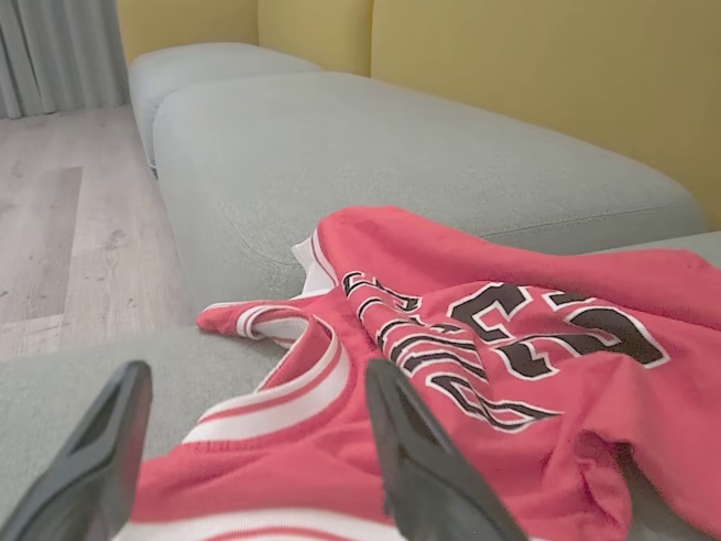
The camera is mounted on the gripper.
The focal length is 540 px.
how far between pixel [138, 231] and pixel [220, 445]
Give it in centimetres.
roughly 134.0 centimetres

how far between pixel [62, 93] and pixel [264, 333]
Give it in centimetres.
roughly 333.0 centimetres

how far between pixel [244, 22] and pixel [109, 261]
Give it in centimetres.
roughly 162.7 centimetres

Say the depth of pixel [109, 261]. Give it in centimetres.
I'd estimate 124.7 centimetres.

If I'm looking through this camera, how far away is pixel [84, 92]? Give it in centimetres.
Roughly 304.4 centimetres from the viewpoint.

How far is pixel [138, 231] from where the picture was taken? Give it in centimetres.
Maybe 141.3 centimetres.

